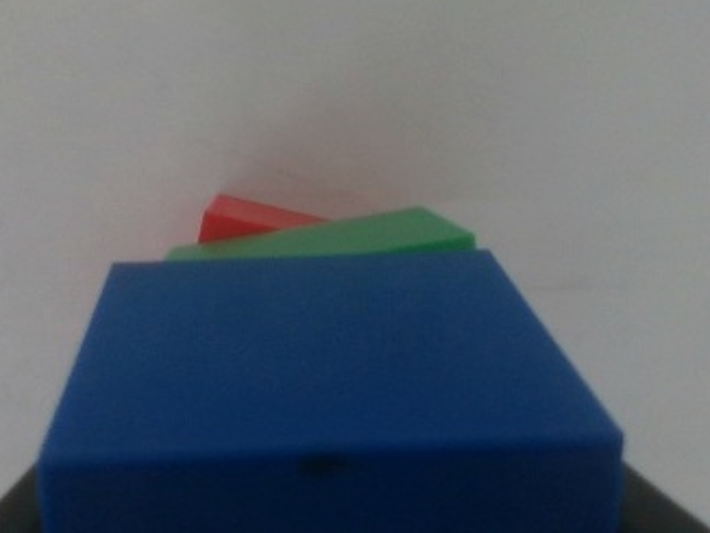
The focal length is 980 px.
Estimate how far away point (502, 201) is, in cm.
25.0
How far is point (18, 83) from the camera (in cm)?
23.9
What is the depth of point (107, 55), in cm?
24.0
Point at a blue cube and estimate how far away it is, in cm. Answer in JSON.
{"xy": [329, 470], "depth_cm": 9.3}
